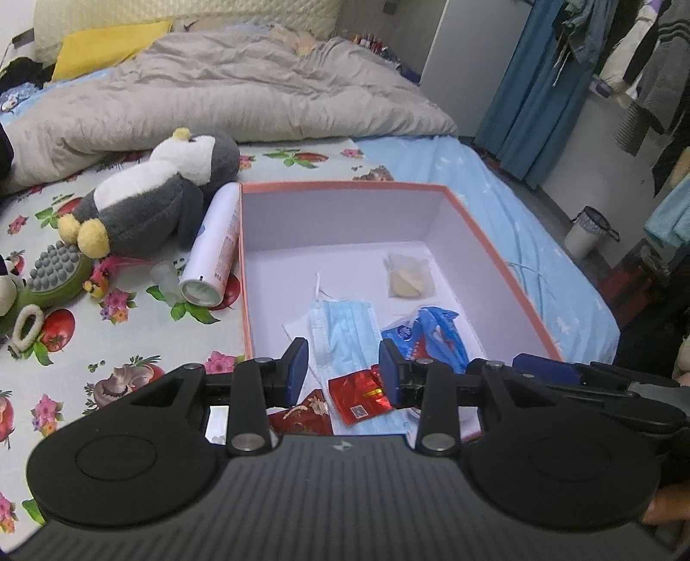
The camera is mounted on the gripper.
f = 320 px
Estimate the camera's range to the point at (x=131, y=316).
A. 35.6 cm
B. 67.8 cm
A. 35.6 cm
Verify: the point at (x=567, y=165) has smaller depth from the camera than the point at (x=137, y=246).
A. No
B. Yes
A. No
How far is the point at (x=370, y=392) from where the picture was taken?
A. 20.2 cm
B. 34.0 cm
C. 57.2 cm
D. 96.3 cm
B. 34.0 cm
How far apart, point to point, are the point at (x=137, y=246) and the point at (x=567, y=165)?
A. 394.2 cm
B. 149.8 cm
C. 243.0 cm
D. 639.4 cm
C. 243.0 cm
